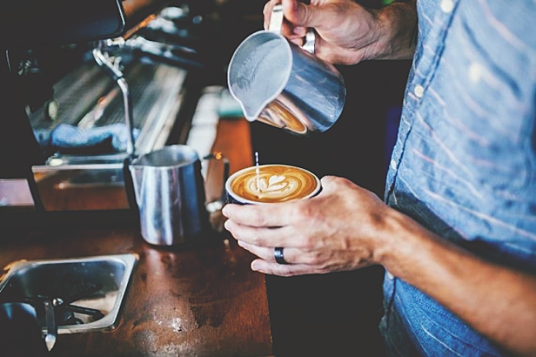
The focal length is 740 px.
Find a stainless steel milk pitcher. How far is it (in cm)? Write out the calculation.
Position in the image: (285, 82)
Edges: (237, 48), (336, 119)
Apparent size = √((336 − 237)² + (119 − 48)²) = 122 px
True size ≈ 11.5 cm
Distance = focal length × true size / apparent size = 740 × 11.5 / 122 = 69.8 cm
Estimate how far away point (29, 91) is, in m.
0.887
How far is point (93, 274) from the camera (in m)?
0.867
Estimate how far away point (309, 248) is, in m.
0.640
